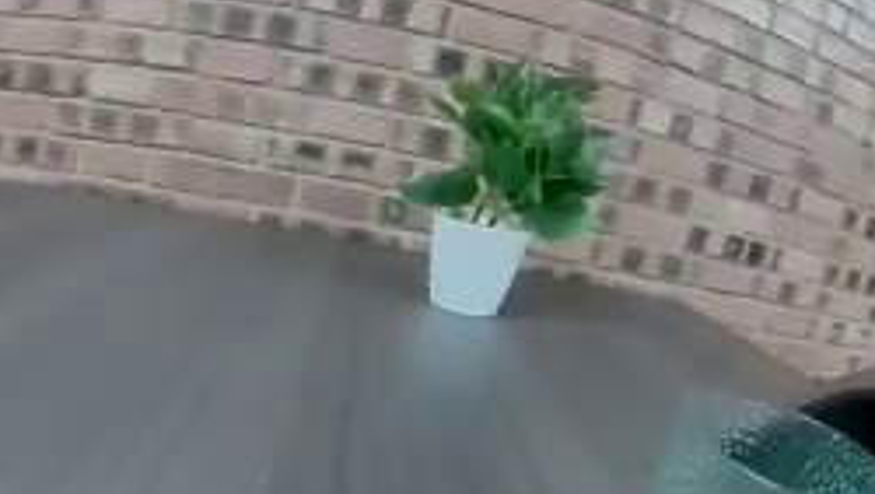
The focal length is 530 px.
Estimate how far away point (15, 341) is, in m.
0.287
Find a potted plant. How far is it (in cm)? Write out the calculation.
Pixel: (530, 176)
Edge pixels: (438, 172), (593, 217)
Apparent span = sqrt((593 - 438)^2 + (217 - 172)^2) = 161 px
Real span: about 16.3 cm
Depth = focal length * real span / apparent span = 530 * 16.3 / 161 = 53.7 cm
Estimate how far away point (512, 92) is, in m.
0.498
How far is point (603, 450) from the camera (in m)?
0.334
